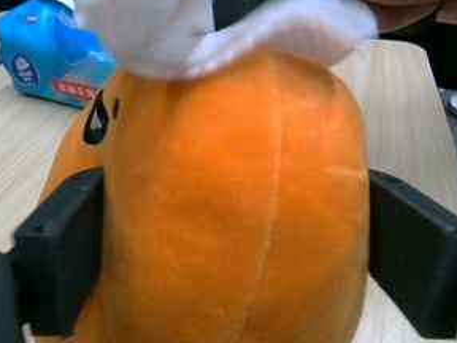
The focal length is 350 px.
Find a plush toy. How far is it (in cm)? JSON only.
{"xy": [224, 143], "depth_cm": 6.9}
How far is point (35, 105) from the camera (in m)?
0.31
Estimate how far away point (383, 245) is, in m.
0.08
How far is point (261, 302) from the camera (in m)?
0.07
